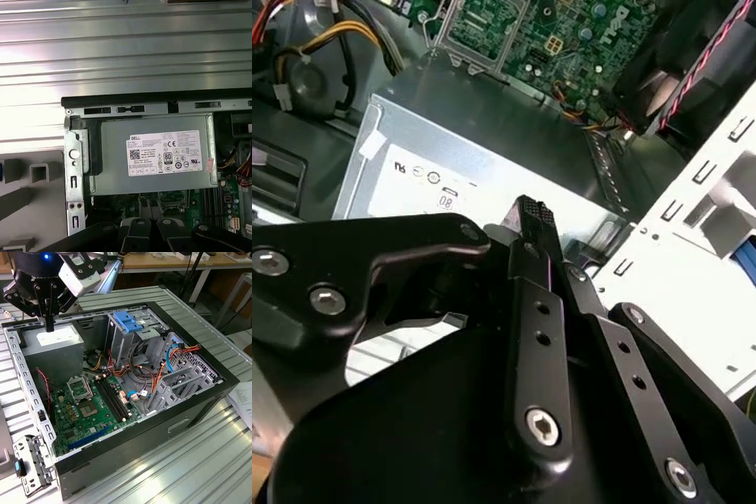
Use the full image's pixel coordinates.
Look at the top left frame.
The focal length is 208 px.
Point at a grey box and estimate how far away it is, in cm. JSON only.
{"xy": [157, 157], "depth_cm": 21.7}
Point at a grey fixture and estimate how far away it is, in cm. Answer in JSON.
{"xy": [16, 199], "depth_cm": 32.0}
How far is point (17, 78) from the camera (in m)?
0.376
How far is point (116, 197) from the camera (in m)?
0.348
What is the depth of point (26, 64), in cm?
37.8
